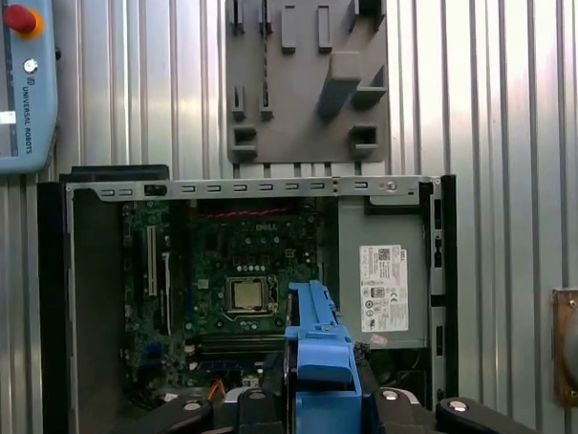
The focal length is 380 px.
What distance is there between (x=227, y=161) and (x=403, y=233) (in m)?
0.254

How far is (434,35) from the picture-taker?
0.499 m

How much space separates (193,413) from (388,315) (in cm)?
26.9

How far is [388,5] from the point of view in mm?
499

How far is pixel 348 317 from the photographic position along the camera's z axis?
337mm

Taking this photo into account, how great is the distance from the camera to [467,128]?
499 mm

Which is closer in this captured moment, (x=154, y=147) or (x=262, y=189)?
(x=262, y=189)

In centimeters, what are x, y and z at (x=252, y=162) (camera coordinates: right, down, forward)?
(-4.7, -6.9, 48.9)

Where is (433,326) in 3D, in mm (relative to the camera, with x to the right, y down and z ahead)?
(127, 96, 329)

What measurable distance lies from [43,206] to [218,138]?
22.8 centimetres

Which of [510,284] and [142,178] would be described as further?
[510,284]

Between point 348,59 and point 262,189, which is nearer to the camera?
point 262,189

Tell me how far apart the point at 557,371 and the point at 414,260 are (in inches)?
13.29

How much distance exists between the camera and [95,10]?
0.493m

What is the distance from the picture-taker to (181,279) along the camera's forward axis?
0.435m

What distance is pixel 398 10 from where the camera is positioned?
0.499 m

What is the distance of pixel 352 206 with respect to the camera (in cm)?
33.8
